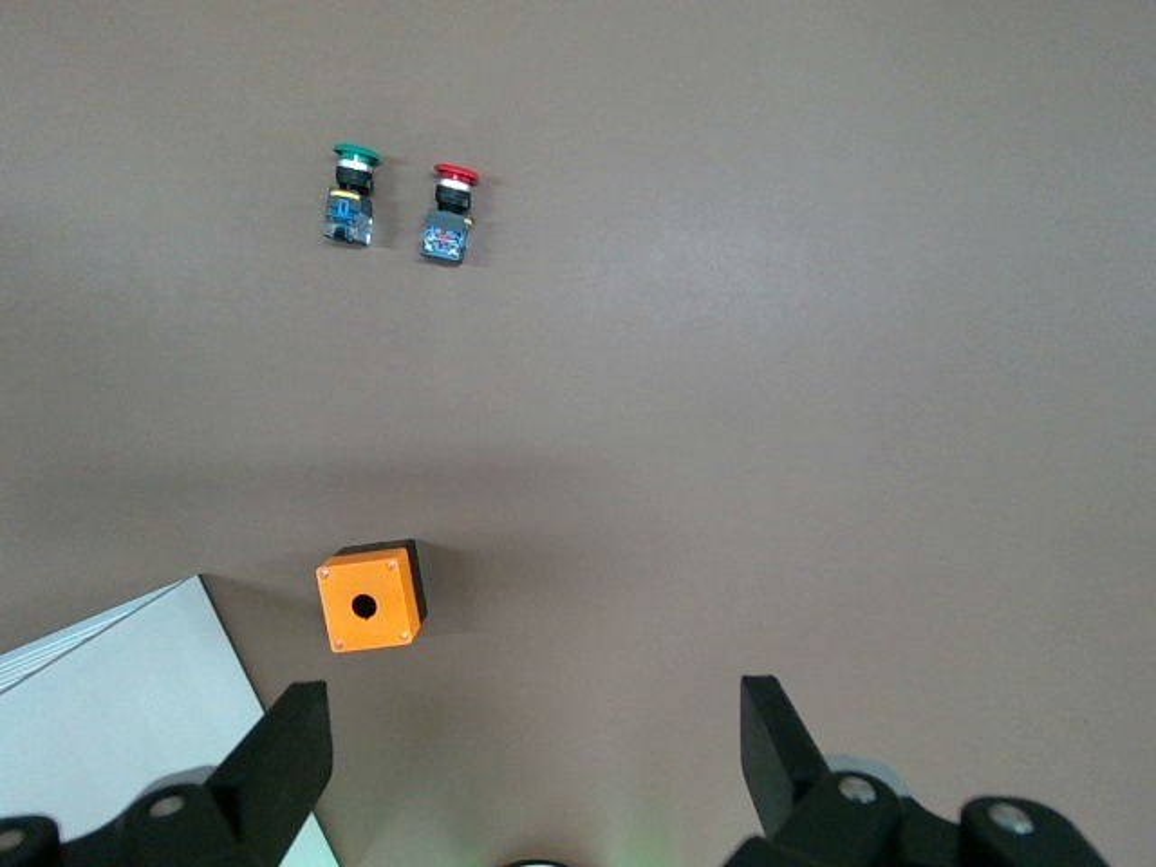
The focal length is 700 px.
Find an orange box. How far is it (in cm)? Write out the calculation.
Location: (371, 587)
Endpoints: (365, 546), (379, 648)
Apparent size = sqrt((379 - 365)^2 + (648 - 546)^2) = 103 px
Real size ≈ 9.0 cm
Distance = focal length * real size / apparent size = 700 * 9.0 / 103 = 61.2 cm
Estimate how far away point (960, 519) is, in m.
0.651
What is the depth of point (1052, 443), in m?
0.640
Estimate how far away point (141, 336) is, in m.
0.634
